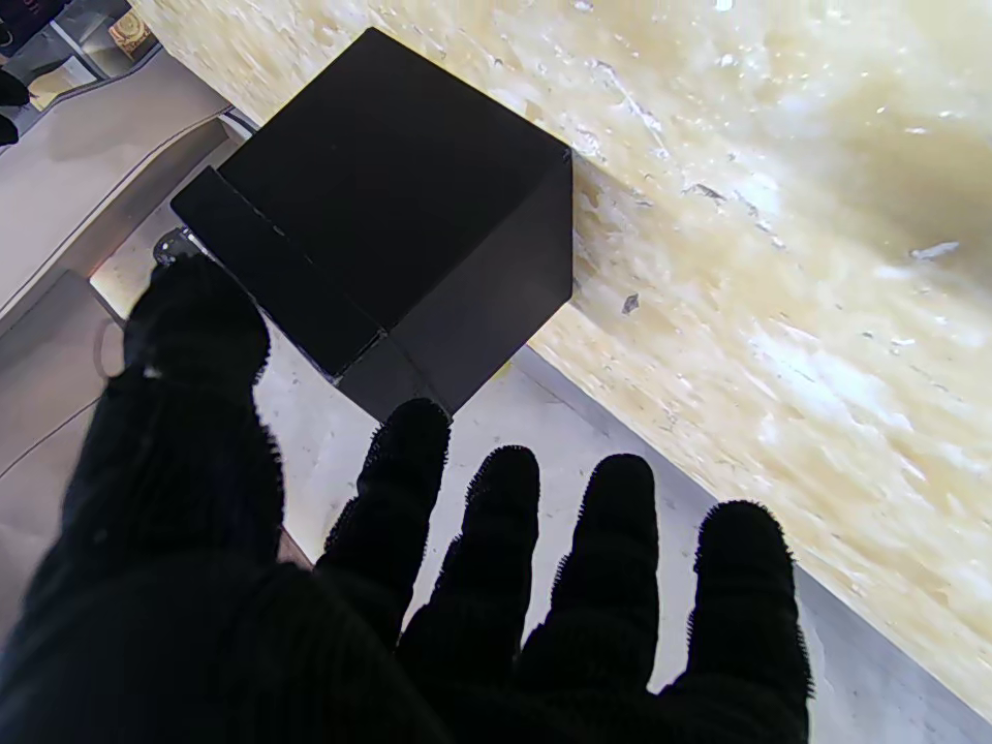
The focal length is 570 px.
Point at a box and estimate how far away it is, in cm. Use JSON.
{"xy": [400, 218], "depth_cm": 26.3}
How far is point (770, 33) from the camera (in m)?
0.15
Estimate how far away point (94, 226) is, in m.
0.85
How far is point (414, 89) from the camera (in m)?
0.29
